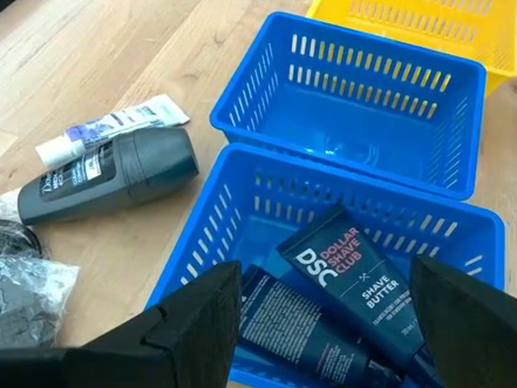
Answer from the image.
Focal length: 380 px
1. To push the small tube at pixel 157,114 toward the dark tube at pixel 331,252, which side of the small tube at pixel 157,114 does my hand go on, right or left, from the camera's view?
left
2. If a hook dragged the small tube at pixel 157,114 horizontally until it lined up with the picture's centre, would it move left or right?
right
